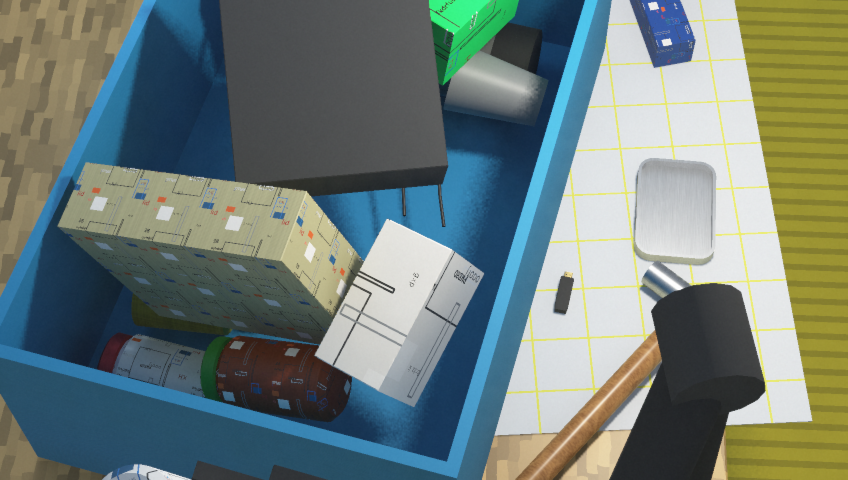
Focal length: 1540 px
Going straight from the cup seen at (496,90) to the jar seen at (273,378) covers 0.38 m.
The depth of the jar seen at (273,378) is 1.30 m.
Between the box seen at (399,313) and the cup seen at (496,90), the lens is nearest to the box.
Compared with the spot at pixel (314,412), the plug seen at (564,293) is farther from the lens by 0.19 m.
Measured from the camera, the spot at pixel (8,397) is 1.30 m away.
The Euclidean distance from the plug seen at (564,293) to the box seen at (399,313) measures 0.30 m.
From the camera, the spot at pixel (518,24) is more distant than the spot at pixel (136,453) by 0.31 m.
